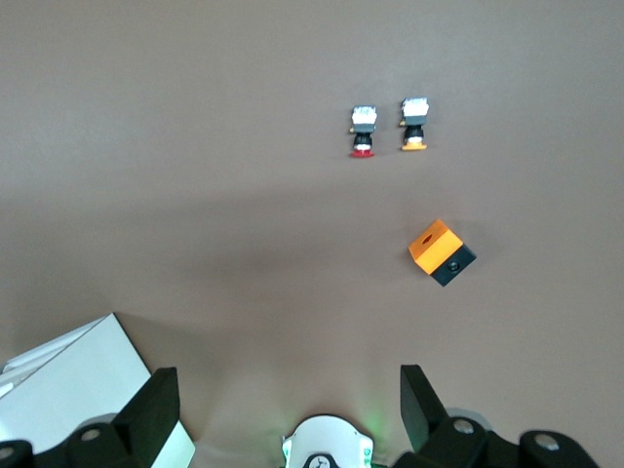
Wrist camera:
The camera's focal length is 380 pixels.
true distance the point at <465, 315> to the point at <242, 188> (millimetres):
461
nearer the camera, the point at <465, 315> or the point at <359, 83>:
point at <359, 83>
less depth (the point at <587, 25> vs the point at <504, 305>):
point at <587, 25>
